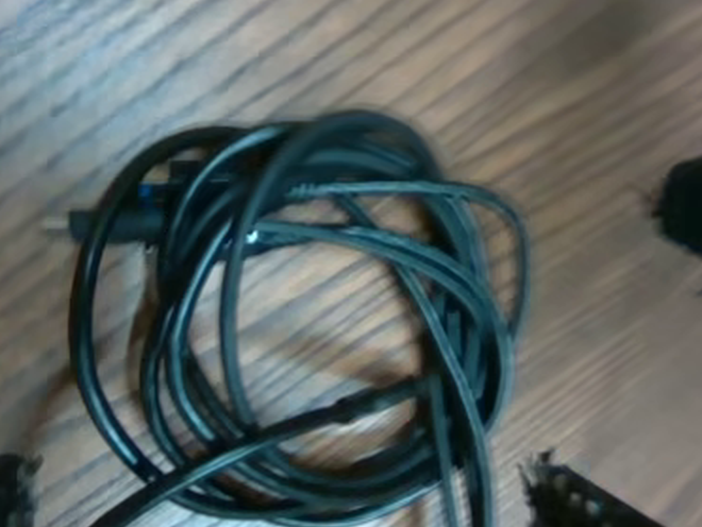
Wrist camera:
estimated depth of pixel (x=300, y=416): 0.173 metres
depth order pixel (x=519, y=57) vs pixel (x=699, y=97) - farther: pixel (x=699, y=97)
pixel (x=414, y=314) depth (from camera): 0.196 metres
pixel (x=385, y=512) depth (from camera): 0.190 metres
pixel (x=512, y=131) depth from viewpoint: 0.206 metres
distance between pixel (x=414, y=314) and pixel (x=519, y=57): 0.089 metres
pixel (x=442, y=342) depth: 0.193 metres
